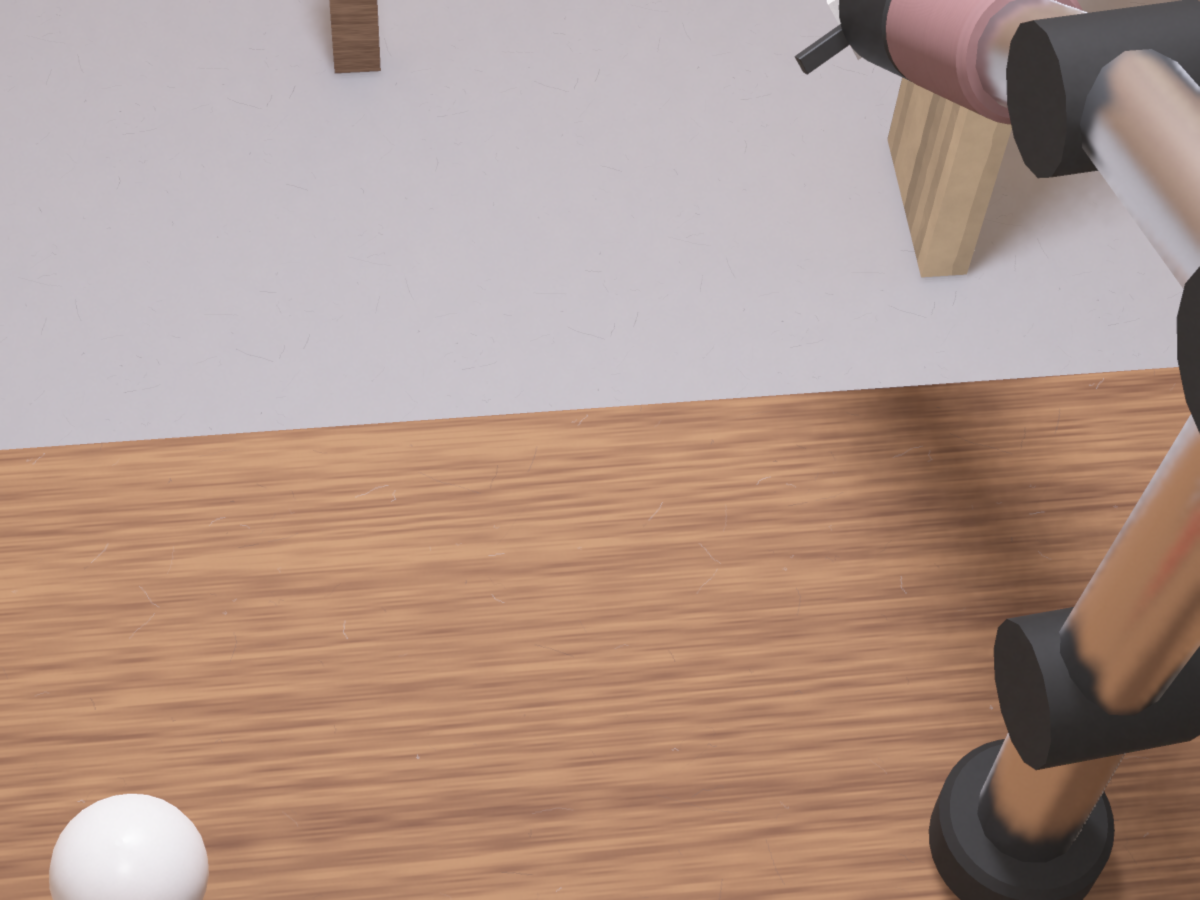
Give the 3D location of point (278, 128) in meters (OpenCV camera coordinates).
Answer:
(-0.343, -0.343, 2.378)

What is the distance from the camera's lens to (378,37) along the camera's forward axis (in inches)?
93.70

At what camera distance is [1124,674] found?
81.7cm

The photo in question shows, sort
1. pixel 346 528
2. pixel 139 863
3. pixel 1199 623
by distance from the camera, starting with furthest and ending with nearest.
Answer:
pixel 346 528
pixel 139 863
pixel 1199 623

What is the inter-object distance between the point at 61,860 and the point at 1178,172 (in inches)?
20.85

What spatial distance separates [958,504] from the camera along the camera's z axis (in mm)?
1113

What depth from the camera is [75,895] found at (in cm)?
92.2

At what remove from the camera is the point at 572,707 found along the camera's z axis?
1041 mm

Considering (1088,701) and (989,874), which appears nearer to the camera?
(1088,701)

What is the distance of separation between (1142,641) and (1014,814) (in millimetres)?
177

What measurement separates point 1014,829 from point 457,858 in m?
0.246

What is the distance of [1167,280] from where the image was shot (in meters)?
2.326

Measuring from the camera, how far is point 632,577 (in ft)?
3.545

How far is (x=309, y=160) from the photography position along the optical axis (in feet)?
7.730

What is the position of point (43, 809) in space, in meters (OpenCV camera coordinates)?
(-0.250, 0.161, 1.000)

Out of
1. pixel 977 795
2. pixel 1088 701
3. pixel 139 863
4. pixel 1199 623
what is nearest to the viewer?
pixel 1199 623

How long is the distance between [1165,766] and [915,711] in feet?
0.388

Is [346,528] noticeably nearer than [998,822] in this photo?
No

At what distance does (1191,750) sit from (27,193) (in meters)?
1.592

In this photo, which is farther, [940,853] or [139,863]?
[940,853]

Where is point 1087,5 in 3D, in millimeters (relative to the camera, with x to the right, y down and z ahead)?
(555, -506, 2537)

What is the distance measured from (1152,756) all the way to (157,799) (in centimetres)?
45.6

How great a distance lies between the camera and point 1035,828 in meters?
0.944
